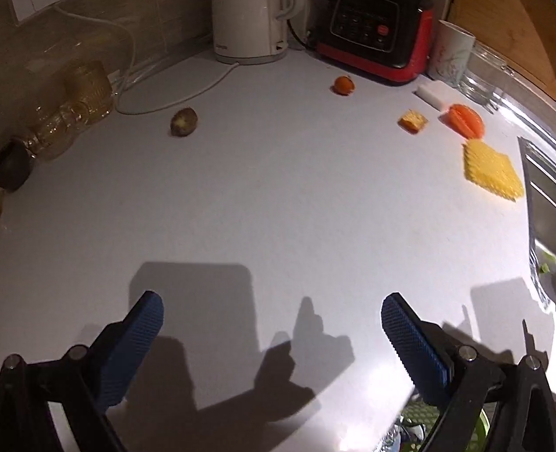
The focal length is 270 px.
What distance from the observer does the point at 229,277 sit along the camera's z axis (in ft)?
0.708

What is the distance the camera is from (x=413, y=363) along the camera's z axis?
3.14 inches

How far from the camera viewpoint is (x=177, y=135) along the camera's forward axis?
316 mm

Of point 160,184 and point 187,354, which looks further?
point 160,184

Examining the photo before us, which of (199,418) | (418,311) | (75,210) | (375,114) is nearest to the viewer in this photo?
(199,418)

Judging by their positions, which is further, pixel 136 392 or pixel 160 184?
pixel 160 184

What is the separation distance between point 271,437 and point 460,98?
1.946ft

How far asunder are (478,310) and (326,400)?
0.166m

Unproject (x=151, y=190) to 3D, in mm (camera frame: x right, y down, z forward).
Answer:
(-135, -37, 265)

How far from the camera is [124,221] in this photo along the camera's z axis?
0.798ft

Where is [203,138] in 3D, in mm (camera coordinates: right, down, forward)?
(-91, -108, 312)

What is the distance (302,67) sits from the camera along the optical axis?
0.436m

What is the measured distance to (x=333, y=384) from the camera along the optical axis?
171mm

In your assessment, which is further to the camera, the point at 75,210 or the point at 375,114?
the point at 375,114

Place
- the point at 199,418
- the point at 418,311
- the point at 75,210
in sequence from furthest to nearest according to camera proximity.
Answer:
the point at 75,210, the point at 418,311, the point at 199,418

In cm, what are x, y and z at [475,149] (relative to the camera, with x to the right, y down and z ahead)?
(28.6, -10.9, 30.2)

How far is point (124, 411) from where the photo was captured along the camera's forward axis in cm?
14.7

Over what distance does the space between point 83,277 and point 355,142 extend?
33.9cm

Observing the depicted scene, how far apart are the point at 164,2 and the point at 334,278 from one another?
1.834 feet

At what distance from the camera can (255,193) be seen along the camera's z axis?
264 millimetres

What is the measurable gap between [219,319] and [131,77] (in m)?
0.470

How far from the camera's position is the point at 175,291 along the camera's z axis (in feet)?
0.679

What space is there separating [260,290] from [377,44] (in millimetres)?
437
